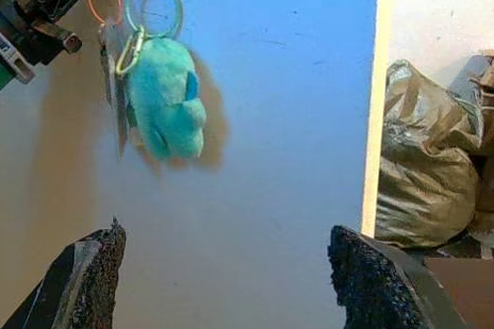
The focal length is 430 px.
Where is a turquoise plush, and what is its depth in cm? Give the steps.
Position in the image: (169, 112)
Opposite edges: (153, 38), (178, 158)
Size in the image = √((178 − 153)² + (158 − 38)²) = 123 px
Actual size ≈ 9.4 cm
Depth = focal length × actual size / size in the image = 430 × 9.4 / 123 = 32.9 cm
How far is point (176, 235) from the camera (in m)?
0.40
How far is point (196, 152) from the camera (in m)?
0.33
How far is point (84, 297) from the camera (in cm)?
8.2
